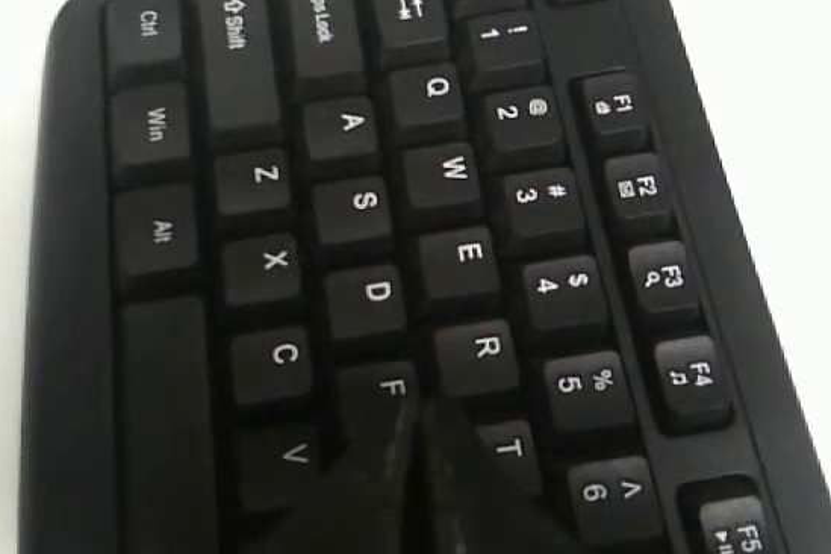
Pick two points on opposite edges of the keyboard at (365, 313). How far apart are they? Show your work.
Physical size ≈ 14.6 cm
Edges: (29, 313), (768, 313)
Size in the image = 768 − 29 = 739 px
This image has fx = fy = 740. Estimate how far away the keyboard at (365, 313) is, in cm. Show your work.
Distance from the camera = focal length × physical size / size in the image = 740 × 14.6 / 739 = 14.6 cm
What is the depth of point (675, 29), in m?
0.17
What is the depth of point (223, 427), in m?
0.14
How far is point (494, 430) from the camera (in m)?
0.14
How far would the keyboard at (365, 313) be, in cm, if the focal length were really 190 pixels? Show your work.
Distance from the camera = focal length × physical size / size in the image = 190 × 14.6 / 739 = 3.8 cm
